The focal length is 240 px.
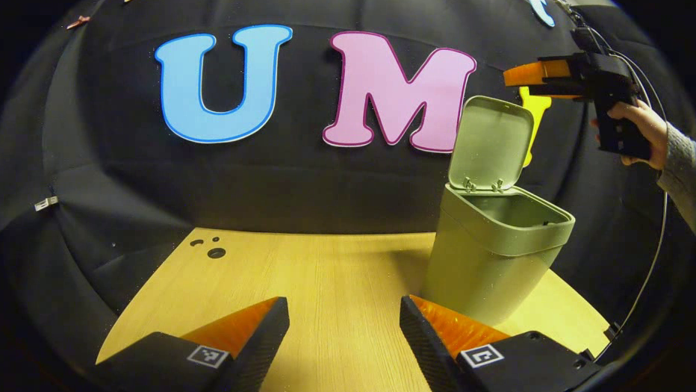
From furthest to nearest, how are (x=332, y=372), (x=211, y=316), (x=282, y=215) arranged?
(x=282, y=215) → (x=211, y=316) → (x=332, y=372)

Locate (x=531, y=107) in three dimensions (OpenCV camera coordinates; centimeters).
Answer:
(53.8, -28.9, 49.8)

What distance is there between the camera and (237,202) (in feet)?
1.950

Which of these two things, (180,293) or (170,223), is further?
(170,223)

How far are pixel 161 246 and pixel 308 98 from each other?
70.8 centimetres

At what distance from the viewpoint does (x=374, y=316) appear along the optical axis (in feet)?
1.351

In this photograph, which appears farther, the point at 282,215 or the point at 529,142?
the point at 282,215

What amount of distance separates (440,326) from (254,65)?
1.769 ft

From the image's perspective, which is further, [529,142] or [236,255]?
[236,255]

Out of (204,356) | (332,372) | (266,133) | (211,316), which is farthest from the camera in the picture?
(266,133)

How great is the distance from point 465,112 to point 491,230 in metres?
0.228

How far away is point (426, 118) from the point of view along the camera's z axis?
0.507 meters

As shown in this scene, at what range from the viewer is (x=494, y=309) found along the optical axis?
0.312m

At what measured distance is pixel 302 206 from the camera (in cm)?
61.6

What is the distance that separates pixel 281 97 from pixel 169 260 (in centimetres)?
55.7

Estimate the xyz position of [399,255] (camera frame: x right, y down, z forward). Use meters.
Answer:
(0.142, 0.185, 0.622)

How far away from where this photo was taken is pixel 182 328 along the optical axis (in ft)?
1.002

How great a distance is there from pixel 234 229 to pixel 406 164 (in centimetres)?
53.3

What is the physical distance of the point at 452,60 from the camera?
1.433 ft

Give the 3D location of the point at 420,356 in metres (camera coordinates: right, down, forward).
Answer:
(0.039, 0.096, 0.095)

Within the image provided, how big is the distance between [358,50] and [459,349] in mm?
544

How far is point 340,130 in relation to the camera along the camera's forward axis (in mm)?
507

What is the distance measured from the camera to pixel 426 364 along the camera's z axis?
0.278 ft
